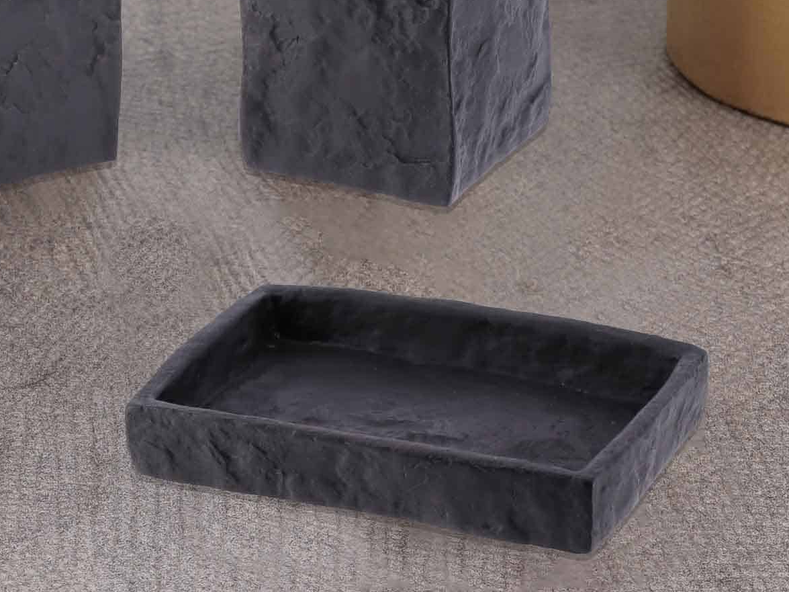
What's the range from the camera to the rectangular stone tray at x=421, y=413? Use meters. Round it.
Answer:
0.69 meters.
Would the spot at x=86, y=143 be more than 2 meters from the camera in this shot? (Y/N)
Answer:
N.
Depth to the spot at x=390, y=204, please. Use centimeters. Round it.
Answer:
79 centimeters.
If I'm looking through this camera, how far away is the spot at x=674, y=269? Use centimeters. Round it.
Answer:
76 centimeters.
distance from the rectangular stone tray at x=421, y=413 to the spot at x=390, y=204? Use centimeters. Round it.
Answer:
11 centimeters.
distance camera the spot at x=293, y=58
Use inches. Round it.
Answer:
31 inches.
